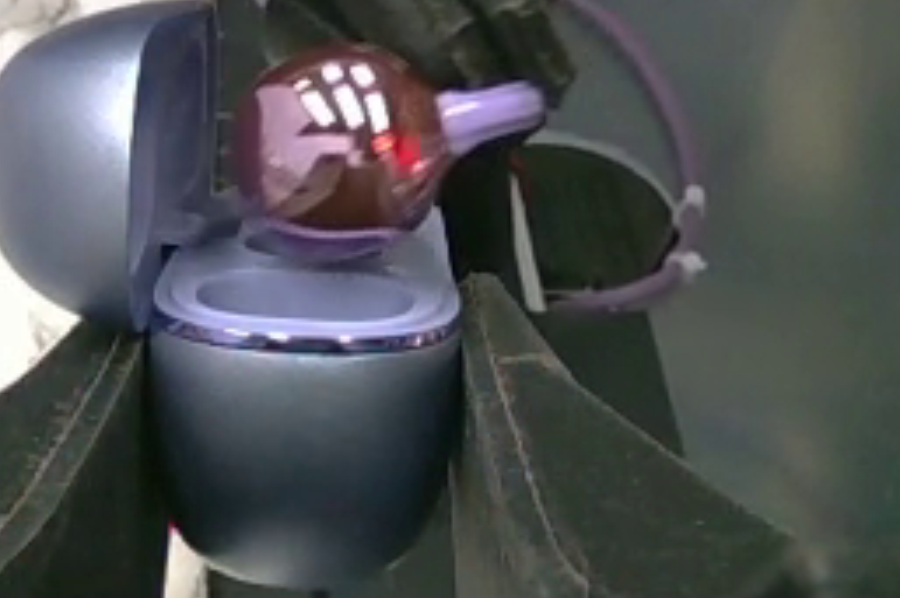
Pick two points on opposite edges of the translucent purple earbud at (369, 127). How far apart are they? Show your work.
True span ≈ 1.6 cm
Endpoints: (310, 54), (432, 203)
Span in pixels = sqrt((432 - 310)^2 + (203 - 54)^2) = 193 px
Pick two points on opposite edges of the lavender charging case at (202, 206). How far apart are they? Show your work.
True span ≈ 5.3 cm
Endpoints: (85, 22), (414, 538)
Span in pixels = sqrt((414 - 85)^2 + (538 - 22)^2) = 612 px
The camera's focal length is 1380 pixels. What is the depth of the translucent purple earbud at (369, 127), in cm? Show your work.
Distance from the camera = focal length * true span / span in pixels = 1380 * 1.6 / 193 = 11.4 cm
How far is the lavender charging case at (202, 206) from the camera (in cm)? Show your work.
Distance from the camera = focal length * true span / span in pixels = 1380 * 5.3 / 612 = 12.0 cm
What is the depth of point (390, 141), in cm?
11.5
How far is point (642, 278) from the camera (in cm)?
52.4
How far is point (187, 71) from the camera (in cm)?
12.6
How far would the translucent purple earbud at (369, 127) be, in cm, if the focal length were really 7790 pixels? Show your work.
Distance from the camera = focal length * true span / span in pixels = 7790 * 1.6 / 193 = 64.6 cm
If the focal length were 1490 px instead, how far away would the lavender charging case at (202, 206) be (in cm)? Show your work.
Distance from the camera = focal length * true span / span in pixels = 1490 * 5.3 / 612 = 12.9 cm
